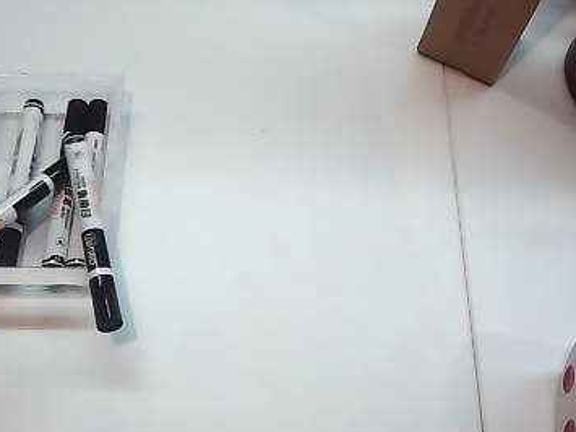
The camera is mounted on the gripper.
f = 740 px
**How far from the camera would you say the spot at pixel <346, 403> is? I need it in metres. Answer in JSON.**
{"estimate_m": 0.451}

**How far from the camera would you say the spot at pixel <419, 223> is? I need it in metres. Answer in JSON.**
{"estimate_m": 0.526}

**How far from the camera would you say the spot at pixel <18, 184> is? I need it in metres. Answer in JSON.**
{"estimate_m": 0.499}

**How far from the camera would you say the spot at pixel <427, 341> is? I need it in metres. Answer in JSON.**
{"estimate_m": 0.478}

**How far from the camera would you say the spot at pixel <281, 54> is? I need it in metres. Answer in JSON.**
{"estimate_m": 0.601}

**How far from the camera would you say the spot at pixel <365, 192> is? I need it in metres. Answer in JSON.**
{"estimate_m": 0.536}

